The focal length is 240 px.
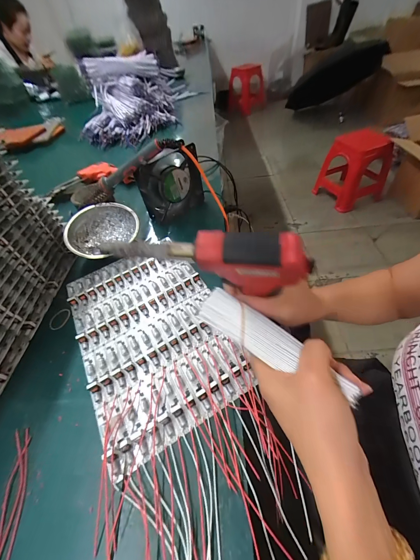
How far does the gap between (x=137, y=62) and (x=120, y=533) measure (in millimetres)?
1316

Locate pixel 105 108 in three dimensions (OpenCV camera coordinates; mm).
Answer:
(-420, -690, 965)

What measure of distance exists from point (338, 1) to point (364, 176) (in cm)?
97.2

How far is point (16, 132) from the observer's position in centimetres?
89.7

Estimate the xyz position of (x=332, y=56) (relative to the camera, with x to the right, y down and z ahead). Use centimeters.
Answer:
(72.4, -132.2, 141.3)

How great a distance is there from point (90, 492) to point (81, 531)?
0.084ft

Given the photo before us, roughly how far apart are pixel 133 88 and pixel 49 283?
3.166 ft

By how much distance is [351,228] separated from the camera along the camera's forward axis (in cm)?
138.9

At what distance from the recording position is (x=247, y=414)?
258 millimetres

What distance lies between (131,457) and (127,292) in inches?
8.60

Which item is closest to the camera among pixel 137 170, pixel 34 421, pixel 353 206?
pixel 34 421

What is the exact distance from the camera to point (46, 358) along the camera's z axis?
32.2 centimetres

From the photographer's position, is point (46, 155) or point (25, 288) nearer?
point (25, 288)

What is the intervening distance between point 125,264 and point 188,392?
244 mm

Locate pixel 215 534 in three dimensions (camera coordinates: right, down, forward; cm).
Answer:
(0.5, 21.4, 20.2)

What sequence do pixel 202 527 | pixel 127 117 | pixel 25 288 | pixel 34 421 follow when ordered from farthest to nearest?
pixel 127 117
pixel 25 288
pixel 34 421
pixel 202 527

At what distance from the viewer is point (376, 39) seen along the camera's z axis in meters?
1.499

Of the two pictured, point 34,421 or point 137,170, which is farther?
point 137,170

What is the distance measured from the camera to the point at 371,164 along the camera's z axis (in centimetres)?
129.1

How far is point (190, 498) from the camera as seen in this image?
216mm

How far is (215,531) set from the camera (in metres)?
0.203

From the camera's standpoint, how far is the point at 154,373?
28.9 cm
